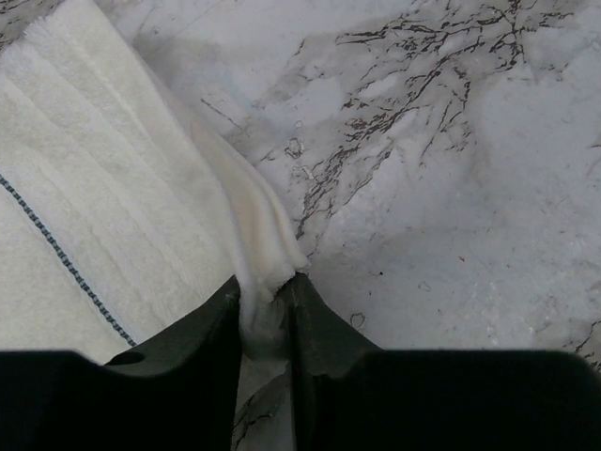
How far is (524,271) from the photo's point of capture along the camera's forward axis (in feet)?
0.52

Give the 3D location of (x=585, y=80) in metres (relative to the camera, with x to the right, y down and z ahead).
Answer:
(0.117, -0.059, 0.170)

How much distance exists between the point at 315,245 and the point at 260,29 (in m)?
0.10

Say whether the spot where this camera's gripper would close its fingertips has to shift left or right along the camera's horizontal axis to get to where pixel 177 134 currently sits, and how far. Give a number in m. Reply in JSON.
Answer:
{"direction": "left", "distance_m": 0.032}

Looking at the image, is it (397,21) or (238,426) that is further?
(397,21)

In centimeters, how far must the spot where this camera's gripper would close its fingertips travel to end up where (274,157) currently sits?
5.1

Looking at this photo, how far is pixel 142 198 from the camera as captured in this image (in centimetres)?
15.2

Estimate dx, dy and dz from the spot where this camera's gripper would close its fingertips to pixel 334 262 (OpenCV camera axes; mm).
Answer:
(26, -6, 10)

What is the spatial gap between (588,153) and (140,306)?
0.605 feet

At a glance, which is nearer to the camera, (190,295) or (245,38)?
(190,295)

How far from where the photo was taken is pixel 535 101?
16.9 centimetres

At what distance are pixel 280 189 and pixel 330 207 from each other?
0.069ft

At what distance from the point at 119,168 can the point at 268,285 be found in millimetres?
73

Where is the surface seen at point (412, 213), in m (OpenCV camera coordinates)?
(0.044, -0.005, 0.161)

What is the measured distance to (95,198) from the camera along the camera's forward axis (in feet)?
0.50

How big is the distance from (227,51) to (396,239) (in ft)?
0.35

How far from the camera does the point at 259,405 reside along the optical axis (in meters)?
0.15

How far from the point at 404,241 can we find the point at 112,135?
0.12 meters

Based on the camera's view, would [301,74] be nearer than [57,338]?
No

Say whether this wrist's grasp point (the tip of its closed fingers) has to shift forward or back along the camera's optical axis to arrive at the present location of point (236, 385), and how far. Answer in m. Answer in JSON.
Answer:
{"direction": "back", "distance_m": 0.018}

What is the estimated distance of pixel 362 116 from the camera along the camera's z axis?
16.8 centimetres

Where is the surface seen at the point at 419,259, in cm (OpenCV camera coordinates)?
(4.5, 1.3, 15.8)

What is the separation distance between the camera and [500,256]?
15.8cm

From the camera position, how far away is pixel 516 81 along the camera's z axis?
170mm

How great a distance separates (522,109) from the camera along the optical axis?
168mm
